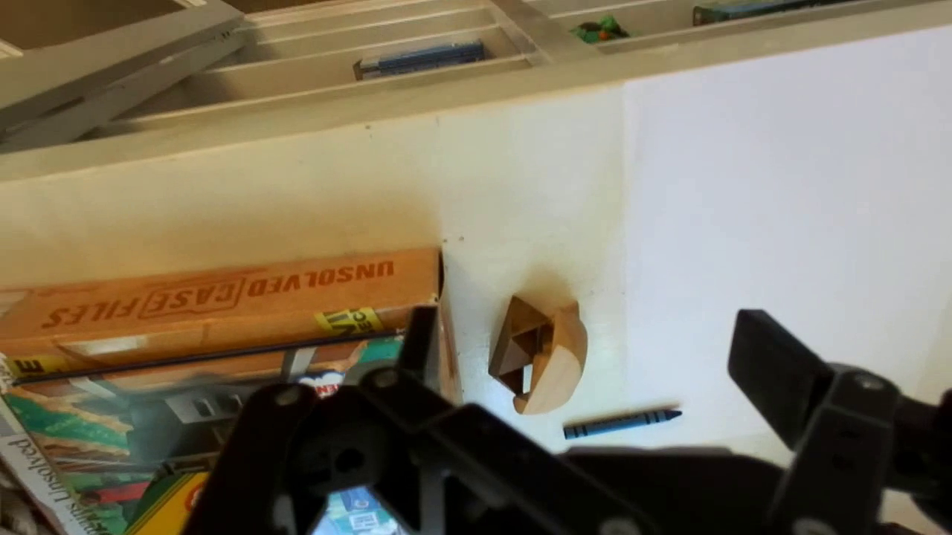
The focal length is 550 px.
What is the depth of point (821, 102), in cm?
28.5
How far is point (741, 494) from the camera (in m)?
0.086
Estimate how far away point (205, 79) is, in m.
0.886
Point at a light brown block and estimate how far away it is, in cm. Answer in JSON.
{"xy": [562, 364], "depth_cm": 30.6}
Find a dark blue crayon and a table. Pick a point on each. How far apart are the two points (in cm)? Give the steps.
Dark blue crayon: at (621, 423), depth ≈ 39.4 cm
Table: at (520, 196), depth ≈ 29.8 cm
Offset across the image ≈ 17.1 cm
Depth offset = 39.4 − 29.8 = 9.6 cm
Total distance = √(offset across the image² + depth offset²) = √(17.1² + 9.6²) = 19.6 cm
